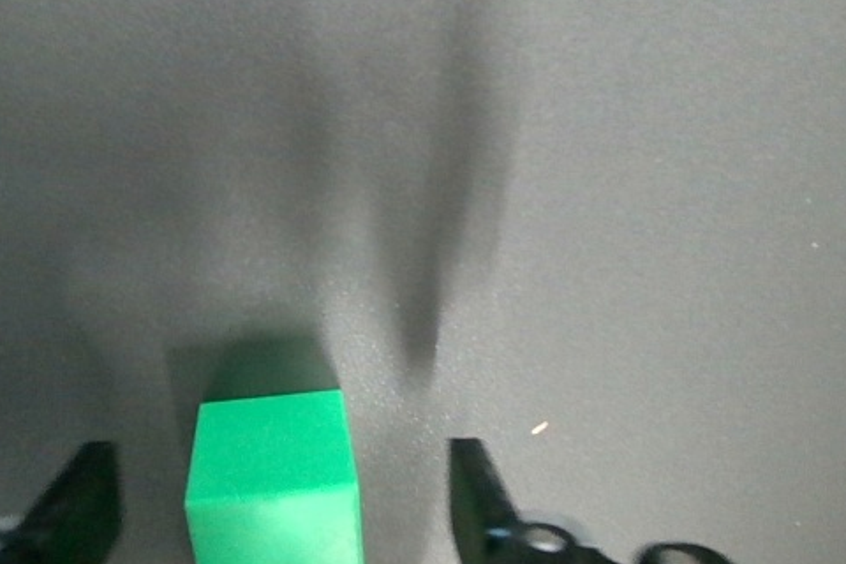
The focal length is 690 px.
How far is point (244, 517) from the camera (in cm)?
13.6
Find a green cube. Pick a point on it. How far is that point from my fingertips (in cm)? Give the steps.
Where the fingertips would meet: pixel (285, 495), depth ≈ 16.4 cm
Green cube: pixel (274, 503), depth ≈ 13.5 cm
Forward = object depth − fingertip depth = 13.5 − 16.4 = -2.9 cm
Right of the fingertips ≈ 0.0 cm
Down from the fingertips ≈ -0.9 cm
Distance = √(forward² + right² + down²) = √((-2.9)² + 0.0² + (-0.9)²) = 3.0 cm
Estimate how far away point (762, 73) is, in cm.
14.5
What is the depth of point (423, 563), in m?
0.191
